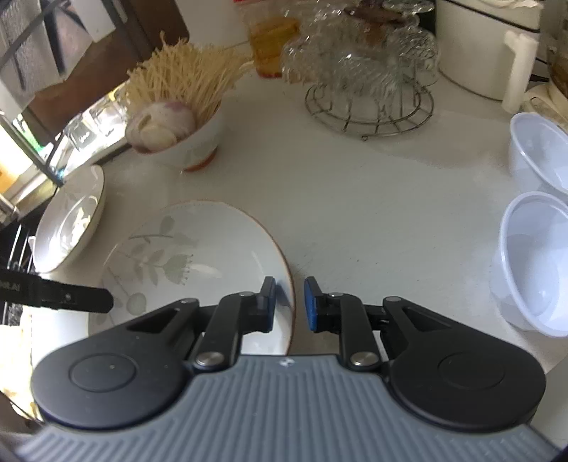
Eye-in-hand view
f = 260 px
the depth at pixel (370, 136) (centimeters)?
26.9 centimeters
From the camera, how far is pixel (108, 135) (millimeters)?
400 millimeters
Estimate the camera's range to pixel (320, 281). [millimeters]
198 millimeters
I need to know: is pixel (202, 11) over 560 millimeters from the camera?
nope
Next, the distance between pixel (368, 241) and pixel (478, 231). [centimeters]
10.4 centimeters
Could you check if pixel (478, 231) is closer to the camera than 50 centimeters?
yep
